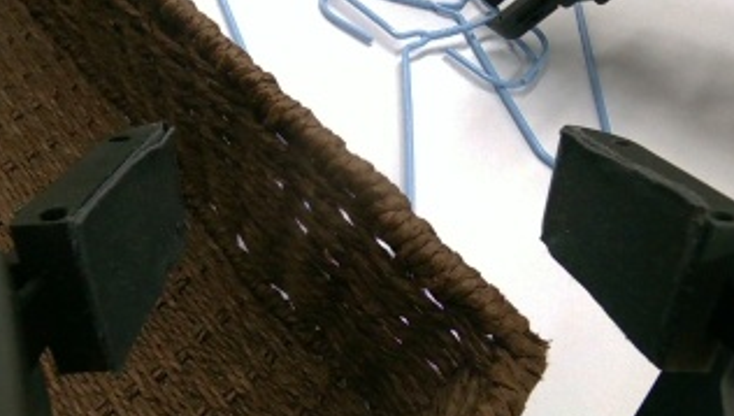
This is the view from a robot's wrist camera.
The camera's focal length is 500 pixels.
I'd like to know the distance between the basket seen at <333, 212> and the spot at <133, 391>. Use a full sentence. From the basket seen at <333, 212> to the spot at <133, 391> it is 0.118 metres.
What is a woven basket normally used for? It is normally used for holding, storing or carrying things.
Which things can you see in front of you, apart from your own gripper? I can see a brown woven basket-like object, some light blue wire pieces that look like hangers, and part of a black object on a white surface.
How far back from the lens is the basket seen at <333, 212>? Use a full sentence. The distance from the camera to the basket seen at <333, 212> comes out to 0.138 metres.
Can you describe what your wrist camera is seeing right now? A brown woven object with a thick braided rim, which looks like a basket, fills the left and lower middle of the view between my two black gripper fingers. Beyond it, some light blue hangers or bent wire pieces lie on a white surface. Part of something black is also visible at the top.
